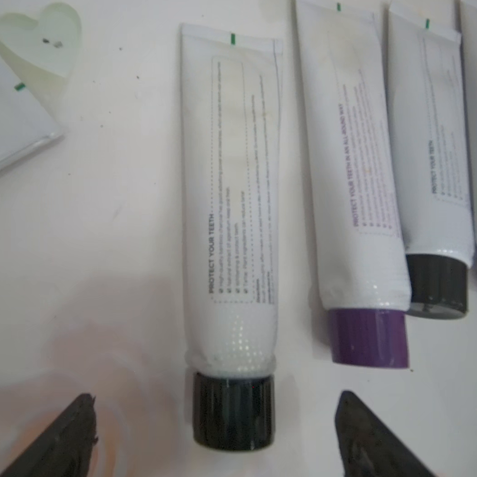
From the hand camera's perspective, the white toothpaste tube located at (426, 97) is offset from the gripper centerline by 7.9 centimeters up.
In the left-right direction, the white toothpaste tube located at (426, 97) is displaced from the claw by 10.0 centimeters to the right.
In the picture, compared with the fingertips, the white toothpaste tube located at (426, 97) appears higher.
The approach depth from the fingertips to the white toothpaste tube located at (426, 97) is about 10.0 centimeters.
